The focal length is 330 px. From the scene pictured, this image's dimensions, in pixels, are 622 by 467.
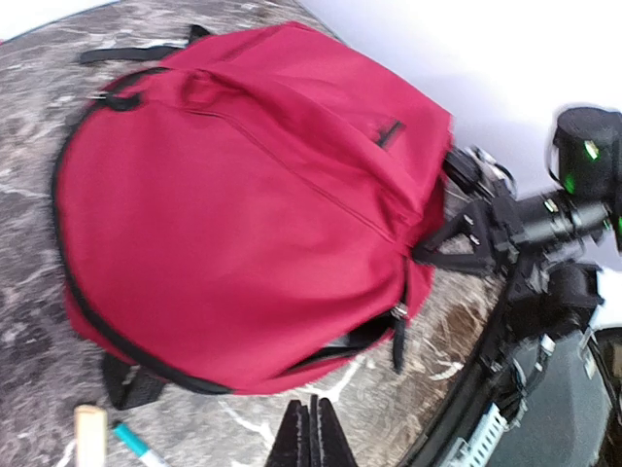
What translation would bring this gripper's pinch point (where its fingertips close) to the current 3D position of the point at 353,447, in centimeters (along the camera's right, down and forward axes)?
(4.6, 14.9, 18.1)

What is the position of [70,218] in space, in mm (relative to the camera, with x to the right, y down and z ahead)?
(-142, -10, 171)

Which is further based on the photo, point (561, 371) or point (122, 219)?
point (561, 371)

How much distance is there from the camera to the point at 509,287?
0.439m

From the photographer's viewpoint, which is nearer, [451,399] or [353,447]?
[353,447]

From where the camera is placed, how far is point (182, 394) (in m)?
0.239

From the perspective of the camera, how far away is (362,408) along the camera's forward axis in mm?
292

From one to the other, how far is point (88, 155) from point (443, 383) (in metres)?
0.410

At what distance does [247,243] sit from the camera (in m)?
0.209

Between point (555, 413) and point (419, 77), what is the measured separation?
0.647 meters

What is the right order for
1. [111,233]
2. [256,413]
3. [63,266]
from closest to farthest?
[63,266], [111,233], [256,413]

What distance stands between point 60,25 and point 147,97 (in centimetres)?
29.7

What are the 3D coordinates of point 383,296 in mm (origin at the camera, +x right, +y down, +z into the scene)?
(59, 45, 237)

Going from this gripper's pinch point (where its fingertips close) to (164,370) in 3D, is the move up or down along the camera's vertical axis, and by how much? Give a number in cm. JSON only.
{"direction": "down", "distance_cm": 1.9}

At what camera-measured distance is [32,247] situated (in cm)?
22.8

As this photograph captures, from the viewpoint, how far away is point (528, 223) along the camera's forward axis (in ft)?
0.779

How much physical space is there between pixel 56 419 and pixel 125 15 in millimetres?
502

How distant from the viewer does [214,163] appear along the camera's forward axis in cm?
22.8

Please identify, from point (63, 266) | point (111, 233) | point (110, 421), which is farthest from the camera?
point (110, 421)

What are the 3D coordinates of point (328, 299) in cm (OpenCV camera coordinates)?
(1.7, 4.3, 21.9)

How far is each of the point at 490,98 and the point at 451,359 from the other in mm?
420

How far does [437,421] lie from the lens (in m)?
0.316

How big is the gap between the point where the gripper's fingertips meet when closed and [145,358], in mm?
111

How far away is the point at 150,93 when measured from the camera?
0.230 m

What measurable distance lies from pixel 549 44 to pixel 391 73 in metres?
0.293

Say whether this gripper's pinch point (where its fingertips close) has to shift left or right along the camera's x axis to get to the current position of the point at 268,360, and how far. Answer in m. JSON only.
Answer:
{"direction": "left", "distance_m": 0.022}

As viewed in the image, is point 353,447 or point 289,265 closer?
point 289,265
